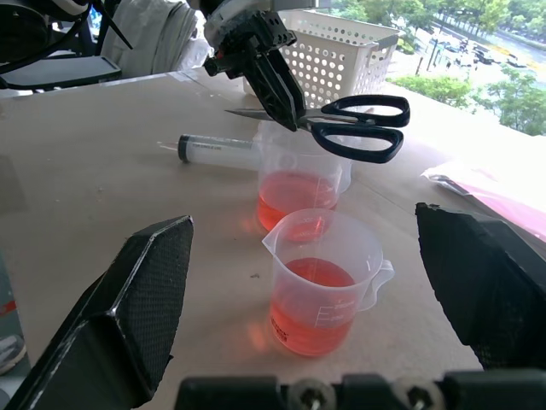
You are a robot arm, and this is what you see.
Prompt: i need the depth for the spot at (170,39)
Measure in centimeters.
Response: 104.6 cm

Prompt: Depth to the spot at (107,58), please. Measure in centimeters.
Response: 120.8 cm

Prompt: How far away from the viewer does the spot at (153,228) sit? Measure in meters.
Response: 0.084 m

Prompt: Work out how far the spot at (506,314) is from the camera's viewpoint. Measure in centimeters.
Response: 6.2 cm

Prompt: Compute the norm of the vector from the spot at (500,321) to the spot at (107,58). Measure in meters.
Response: 1.423 m

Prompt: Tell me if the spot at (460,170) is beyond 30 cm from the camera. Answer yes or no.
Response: yes

